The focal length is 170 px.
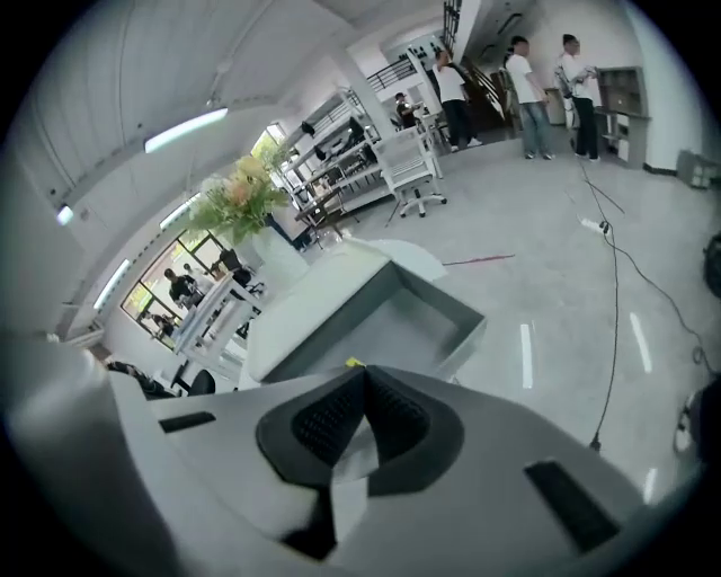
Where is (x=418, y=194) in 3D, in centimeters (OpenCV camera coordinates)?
(60.3, -102.4, 175.8)

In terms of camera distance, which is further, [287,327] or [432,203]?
[432,203]

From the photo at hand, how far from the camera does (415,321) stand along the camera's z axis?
204 mm

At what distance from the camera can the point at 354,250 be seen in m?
0.27

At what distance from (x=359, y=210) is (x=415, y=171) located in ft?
5.77

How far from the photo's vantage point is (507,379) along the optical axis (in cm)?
54.9

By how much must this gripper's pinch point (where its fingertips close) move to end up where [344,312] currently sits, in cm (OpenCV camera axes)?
(-2.0, -1.7, 10.3)

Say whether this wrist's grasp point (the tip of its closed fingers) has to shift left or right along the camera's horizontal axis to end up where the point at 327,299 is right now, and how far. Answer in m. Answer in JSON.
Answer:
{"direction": "left", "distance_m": 0.044}

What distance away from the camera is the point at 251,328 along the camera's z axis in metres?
0.26

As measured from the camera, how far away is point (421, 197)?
5.819 ft

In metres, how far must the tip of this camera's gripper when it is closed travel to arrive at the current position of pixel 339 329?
0.12

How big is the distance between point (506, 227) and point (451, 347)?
1462 millimetres

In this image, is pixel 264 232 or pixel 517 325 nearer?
pixel 264 232

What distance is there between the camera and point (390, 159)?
141.5 cm

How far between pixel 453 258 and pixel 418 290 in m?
1.13

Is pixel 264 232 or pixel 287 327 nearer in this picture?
pixel 287 327

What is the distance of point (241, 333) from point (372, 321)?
263.3 centimetres

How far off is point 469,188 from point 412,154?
33.54 inches

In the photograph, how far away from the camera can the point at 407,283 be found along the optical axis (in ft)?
0.74

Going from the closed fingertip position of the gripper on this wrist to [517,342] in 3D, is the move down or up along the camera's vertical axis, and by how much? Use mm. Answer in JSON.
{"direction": "down", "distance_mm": 224}

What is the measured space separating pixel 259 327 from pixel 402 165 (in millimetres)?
1772

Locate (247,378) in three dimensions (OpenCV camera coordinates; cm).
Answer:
(-26.5, 21.1, 30.4)

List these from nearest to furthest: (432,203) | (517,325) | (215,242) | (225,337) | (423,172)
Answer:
(517,325) < (225,337) < (423,172) < (432,203) < (215,242)

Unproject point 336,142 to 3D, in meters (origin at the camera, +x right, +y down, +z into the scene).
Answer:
(-0.481, -2.310, 2.270)

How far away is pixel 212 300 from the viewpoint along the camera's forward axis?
803 millimetres

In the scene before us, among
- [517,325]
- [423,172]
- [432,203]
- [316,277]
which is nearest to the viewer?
[316,277]

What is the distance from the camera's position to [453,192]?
1799mm
